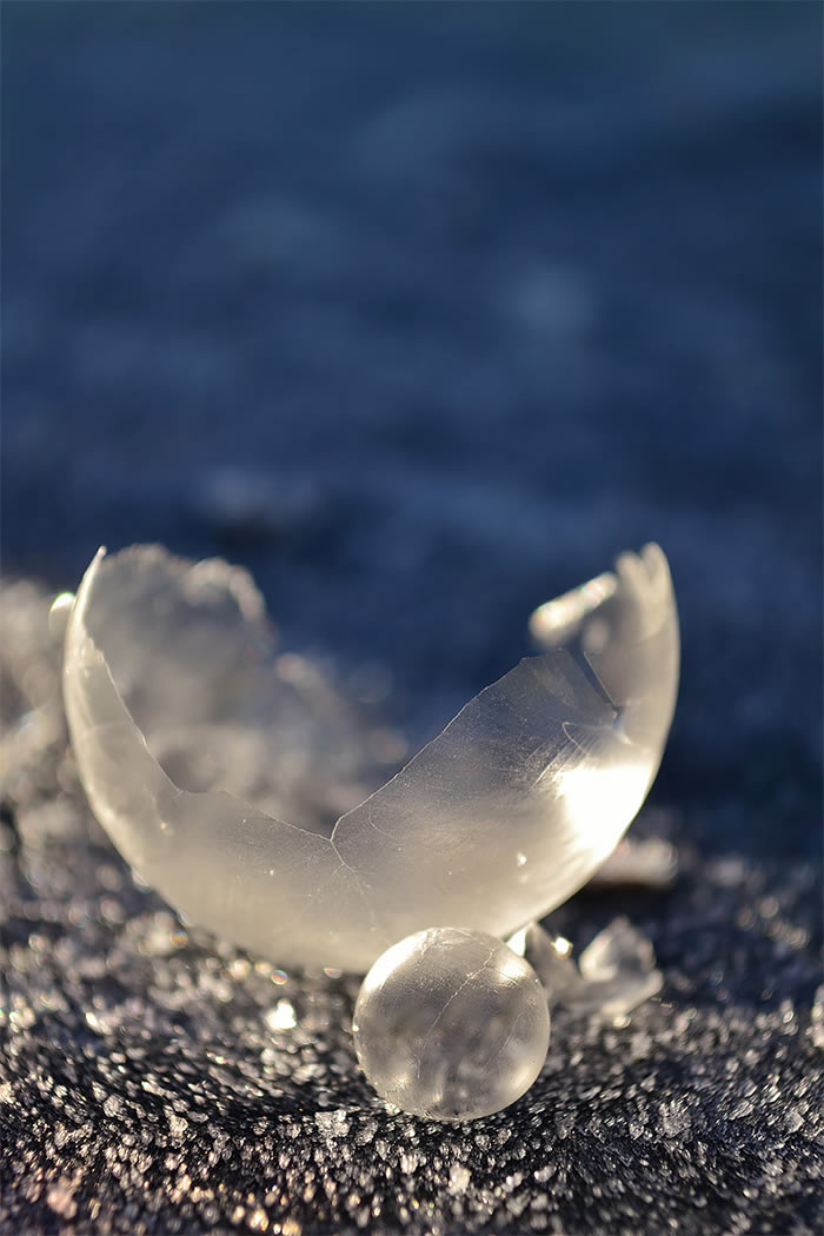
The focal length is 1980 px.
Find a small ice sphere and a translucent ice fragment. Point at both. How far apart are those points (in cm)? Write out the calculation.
Small ice sphere: at (451, 1023), depth ≈ 13.0 cm
Translucent ice fragment: at (414, 826), depth ≈ 13.4 cm
Difference in the image plane ≈ 1.3 cm
Depth difference = 13.4 - 13.0 = 0.4 cm
Straight-line distance = sqrt(difference in the image plane^2 + depth difference^2) = sqrt(1.3^2 + 0.4^2) = 1.4 cm
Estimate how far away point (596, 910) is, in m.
0.163
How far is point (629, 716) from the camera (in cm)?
14.2
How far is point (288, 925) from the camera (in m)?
0.138
